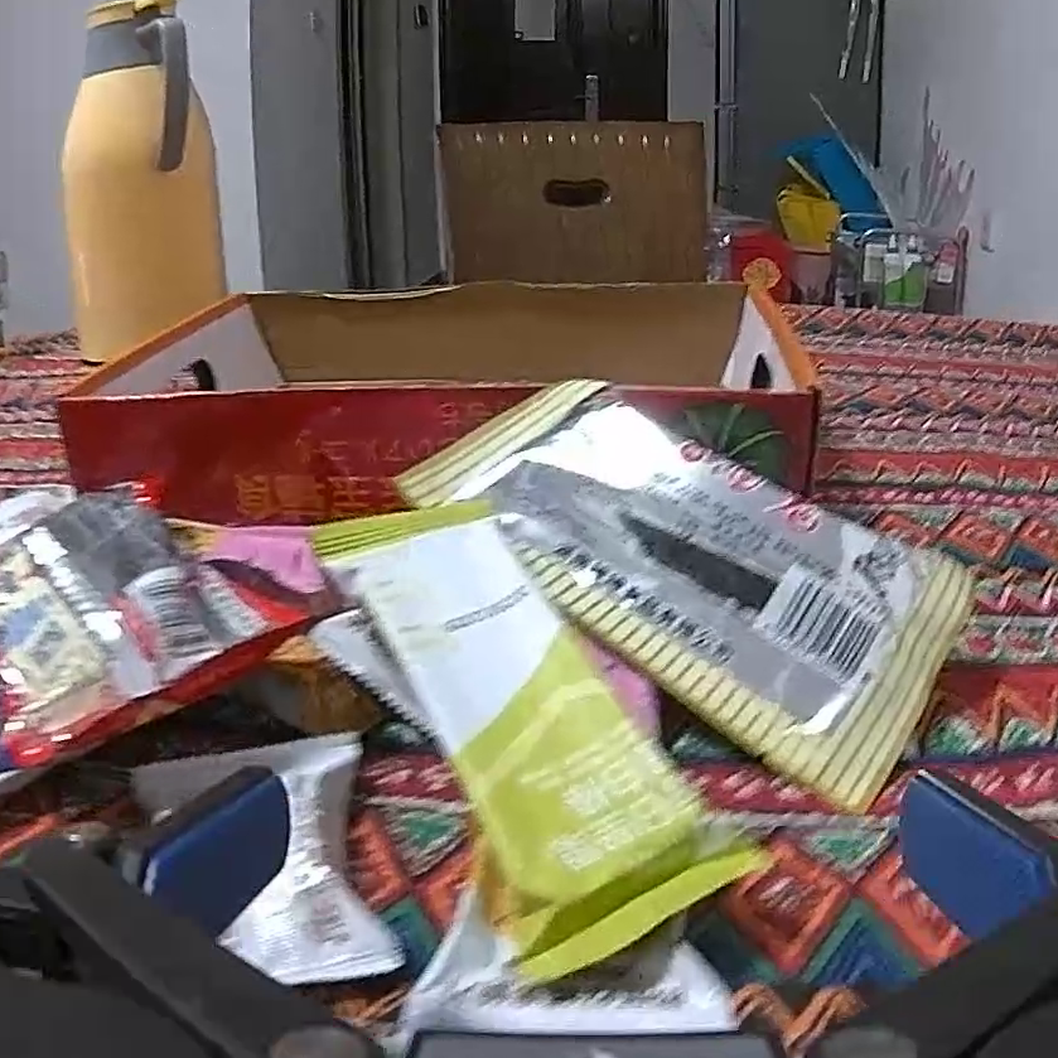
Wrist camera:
[INFO] the yellow-striped packet located at (795, 627)_width: 69 millimetres.
[INFO] est. length of the yellow-striped packet located at (795, 627): 170 millimetres.
[INFO] the red cardboard box observed depth: 355 millimetres.
